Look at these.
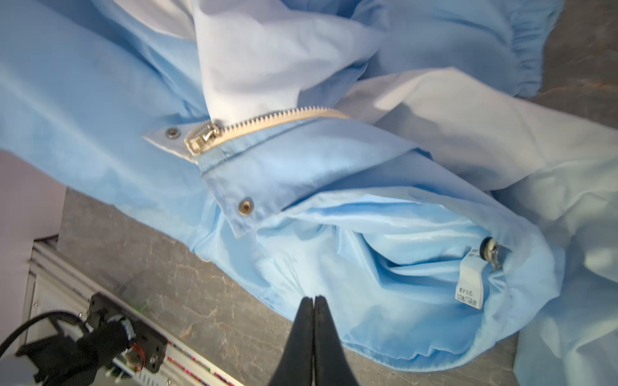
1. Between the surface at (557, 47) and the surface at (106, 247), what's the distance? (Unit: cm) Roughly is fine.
77 cm
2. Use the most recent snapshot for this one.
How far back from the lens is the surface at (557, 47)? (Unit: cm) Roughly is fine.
23 cm
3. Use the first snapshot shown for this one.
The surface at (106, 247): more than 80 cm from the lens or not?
Nope
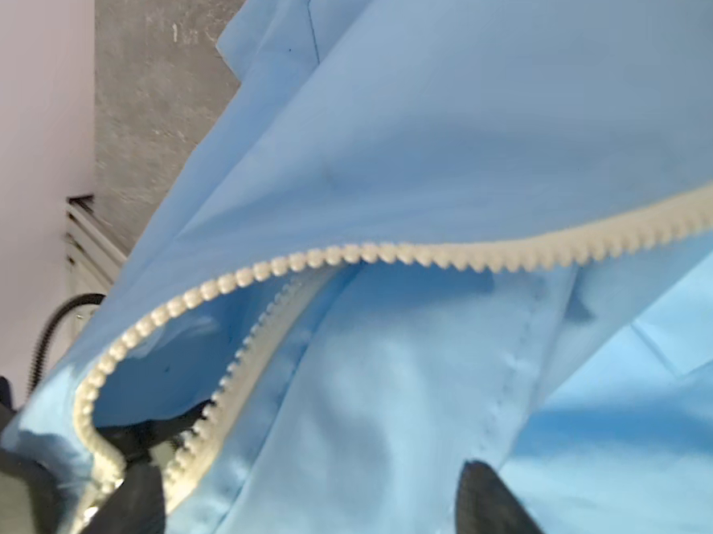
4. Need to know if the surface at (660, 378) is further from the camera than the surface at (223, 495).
Yep
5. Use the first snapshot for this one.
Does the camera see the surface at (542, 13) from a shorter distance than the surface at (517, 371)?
Yep
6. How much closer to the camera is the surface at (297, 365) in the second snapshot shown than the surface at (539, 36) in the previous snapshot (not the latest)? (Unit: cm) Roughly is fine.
7 cm
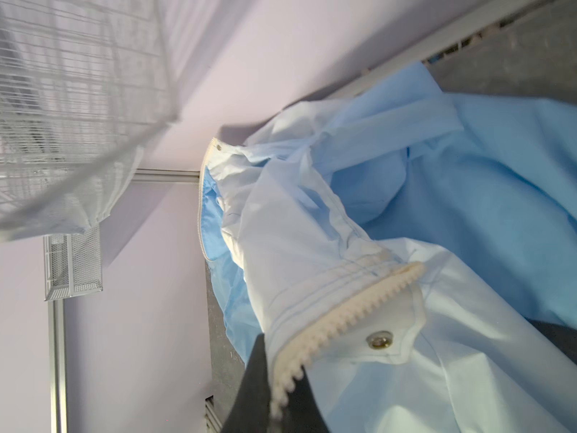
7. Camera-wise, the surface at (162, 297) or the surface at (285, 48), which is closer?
The surface at (285, 48)
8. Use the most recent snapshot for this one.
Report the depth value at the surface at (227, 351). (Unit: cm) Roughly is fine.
68 cm
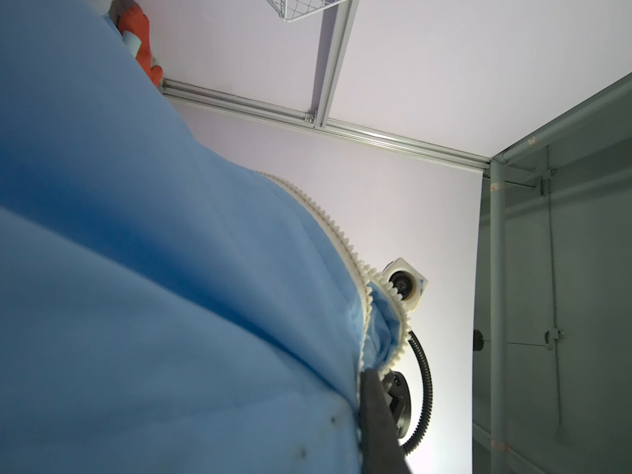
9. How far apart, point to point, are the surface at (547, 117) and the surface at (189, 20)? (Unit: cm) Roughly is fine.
80 cm
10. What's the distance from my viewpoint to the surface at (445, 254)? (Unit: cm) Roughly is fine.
77 cm
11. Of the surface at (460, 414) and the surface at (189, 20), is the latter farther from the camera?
Nope
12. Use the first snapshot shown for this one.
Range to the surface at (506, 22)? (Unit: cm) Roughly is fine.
20 cm
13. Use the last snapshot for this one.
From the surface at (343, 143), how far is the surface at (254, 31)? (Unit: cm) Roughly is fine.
33 cm
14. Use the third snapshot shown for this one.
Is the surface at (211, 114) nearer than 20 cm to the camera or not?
Nope
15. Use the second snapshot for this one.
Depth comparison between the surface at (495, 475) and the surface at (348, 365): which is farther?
The surface at (348, 365)
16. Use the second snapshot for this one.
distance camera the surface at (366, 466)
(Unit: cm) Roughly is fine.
13 cm
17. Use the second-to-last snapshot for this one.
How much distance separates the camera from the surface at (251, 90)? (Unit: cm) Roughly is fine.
35 cm
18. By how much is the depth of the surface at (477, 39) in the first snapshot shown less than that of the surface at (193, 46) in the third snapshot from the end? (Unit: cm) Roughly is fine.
21 cm
